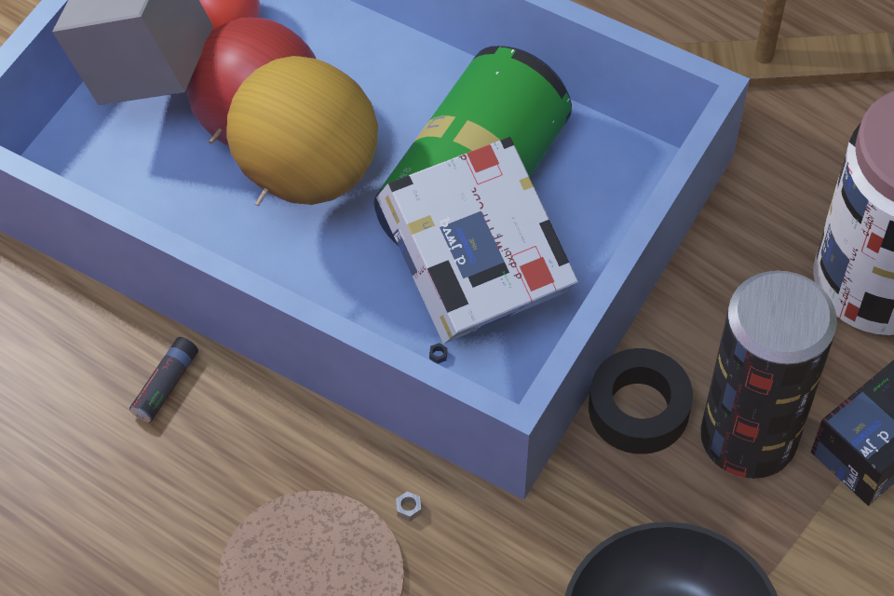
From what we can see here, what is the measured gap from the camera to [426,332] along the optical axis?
3.641 feet

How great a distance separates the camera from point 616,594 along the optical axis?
3.358 ft

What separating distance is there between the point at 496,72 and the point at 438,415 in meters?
0.213

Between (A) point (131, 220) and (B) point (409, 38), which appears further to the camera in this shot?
(B) point (409, 38)

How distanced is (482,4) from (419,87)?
0.223ft

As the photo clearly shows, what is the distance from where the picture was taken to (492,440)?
1.023 meters

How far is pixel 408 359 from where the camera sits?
101.8 centimetres

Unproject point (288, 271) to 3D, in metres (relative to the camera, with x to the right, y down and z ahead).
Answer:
(-0.091, -0.015, 1.131)

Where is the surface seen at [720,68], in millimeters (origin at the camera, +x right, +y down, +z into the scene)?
(154, -130, 1116)

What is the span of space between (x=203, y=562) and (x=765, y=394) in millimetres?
306

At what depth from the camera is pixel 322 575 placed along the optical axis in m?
1.033

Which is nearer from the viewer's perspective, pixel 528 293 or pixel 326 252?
pixel 528 293

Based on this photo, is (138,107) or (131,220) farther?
(138,107)

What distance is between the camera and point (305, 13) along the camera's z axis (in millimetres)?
1230

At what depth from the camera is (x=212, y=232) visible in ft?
3.757

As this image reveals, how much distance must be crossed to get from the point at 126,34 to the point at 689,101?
321mm

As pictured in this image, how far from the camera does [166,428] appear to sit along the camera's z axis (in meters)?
1.082

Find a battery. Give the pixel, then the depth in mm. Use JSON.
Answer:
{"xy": [164, 379], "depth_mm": 1083}
